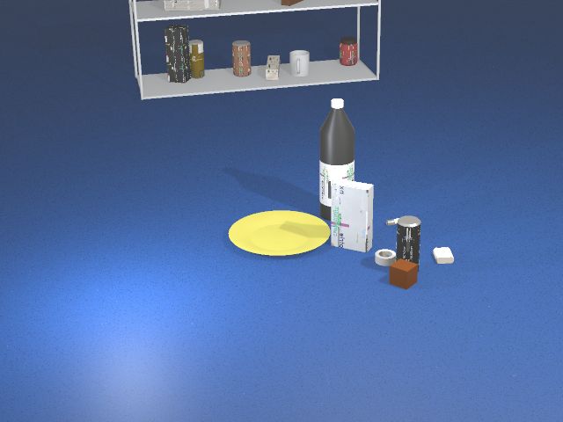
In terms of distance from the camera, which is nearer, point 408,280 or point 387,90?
point 408,280

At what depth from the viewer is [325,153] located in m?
2.482

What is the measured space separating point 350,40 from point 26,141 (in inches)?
50.87

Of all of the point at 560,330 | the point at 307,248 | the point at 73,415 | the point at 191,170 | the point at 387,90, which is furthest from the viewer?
the point at 387,90

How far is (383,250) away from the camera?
7.729 feet

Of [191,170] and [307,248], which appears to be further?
[191,170]

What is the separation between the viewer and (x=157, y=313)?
2148mm

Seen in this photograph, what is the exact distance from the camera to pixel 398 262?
88.17 inches

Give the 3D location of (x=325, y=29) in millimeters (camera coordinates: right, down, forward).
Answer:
(192, -784, 4281)

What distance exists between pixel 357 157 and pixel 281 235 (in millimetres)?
562

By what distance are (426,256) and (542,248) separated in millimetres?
285

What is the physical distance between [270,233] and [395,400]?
2.434 feet

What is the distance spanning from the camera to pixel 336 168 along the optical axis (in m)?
2.485

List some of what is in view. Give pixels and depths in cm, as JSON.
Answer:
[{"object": "block", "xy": [403, 273], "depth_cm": 221.0}, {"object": "box", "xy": [352, 214], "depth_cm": 236.1}]

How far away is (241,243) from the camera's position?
241.0 centimetres

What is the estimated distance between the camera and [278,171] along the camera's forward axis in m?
2.852

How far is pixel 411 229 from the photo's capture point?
221.8cm

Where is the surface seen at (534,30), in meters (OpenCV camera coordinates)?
(1.071, -0.765, 4.203)
